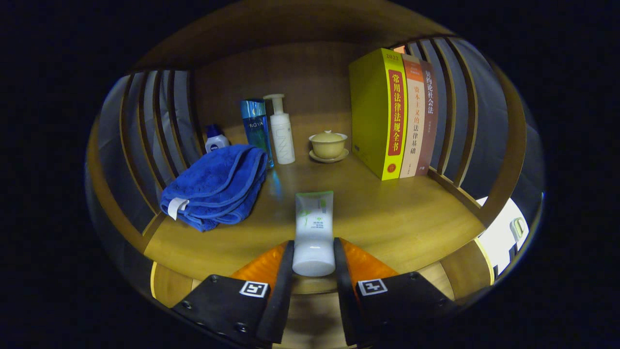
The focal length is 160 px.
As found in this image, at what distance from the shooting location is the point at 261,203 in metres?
0.243

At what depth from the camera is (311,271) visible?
10.9 centimetres

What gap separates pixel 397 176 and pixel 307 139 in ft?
0.790

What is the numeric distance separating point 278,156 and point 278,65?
10.58 inches

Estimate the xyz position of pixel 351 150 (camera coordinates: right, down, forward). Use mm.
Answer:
(102, -97, 420)

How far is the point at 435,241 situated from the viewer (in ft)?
0.451

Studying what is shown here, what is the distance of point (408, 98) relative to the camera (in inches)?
7.56

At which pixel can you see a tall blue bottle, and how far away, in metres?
[256, 127], 0.298 metres

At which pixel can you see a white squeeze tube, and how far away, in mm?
(315, 228), 137 mm

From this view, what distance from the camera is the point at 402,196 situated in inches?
9.02

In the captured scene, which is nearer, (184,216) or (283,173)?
(184,216)

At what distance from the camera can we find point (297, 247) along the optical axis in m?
0.123

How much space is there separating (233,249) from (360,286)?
0.522 feet

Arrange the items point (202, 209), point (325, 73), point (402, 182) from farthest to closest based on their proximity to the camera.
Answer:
point (325, 73)
point (402, 182)
point (202, 209)

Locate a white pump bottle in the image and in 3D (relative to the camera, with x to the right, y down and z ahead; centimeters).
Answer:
[282,129], at (-7.1, -13.0, 33.0)

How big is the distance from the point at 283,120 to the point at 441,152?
1.108 feet

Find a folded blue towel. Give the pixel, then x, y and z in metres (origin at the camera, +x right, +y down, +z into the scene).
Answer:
(215, 186), at (-0.137, 0.009, 0.192)

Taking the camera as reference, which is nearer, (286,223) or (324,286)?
(324,286)

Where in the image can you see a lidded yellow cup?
(329, 144)

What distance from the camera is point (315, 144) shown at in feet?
1.105

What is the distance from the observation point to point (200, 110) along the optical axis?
0.308 meters

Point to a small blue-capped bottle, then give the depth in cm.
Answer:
[216, 139], 33.3 cm

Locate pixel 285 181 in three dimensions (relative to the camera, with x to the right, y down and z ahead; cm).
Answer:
(-5.5, 0.1, 30.4)
